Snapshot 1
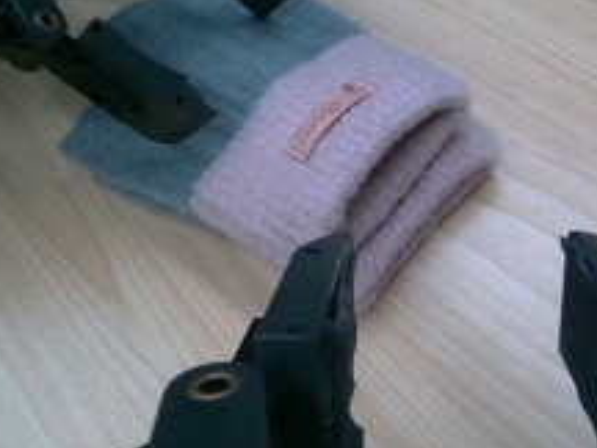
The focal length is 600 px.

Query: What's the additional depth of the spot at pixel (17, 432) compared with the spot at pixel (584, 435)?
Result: 4.1 cm
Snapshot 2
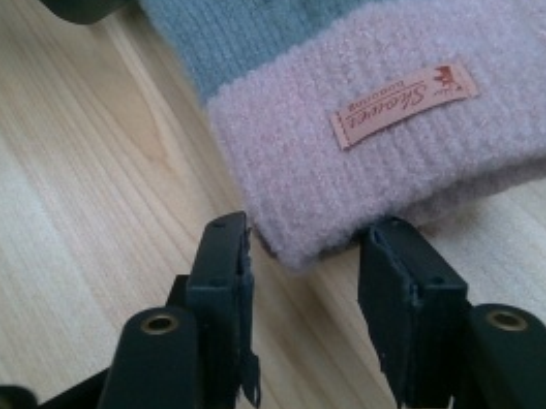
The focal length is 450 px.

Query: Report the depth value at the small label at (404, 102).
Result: 10.2 cm
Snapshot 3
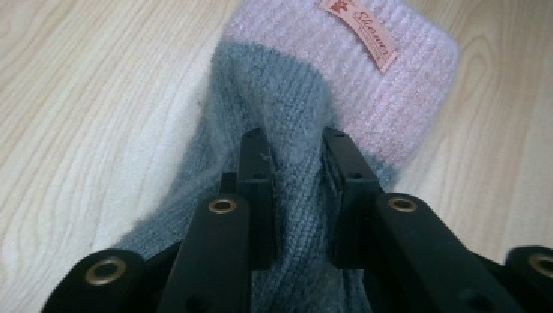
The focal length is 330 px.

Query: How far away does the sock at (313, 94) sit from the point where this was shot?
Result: 9.5 cm
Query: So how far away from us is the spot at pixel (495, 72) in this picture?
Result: 18.1 cm
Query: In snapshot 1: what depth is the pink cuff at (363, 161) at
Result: 16.3 cm
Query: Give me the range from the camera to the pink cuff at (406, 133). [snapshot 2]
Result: 10.1 cm
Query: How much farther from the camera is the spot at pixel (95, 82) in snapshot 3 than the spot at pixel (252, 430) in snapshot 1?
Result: 10.2 cm
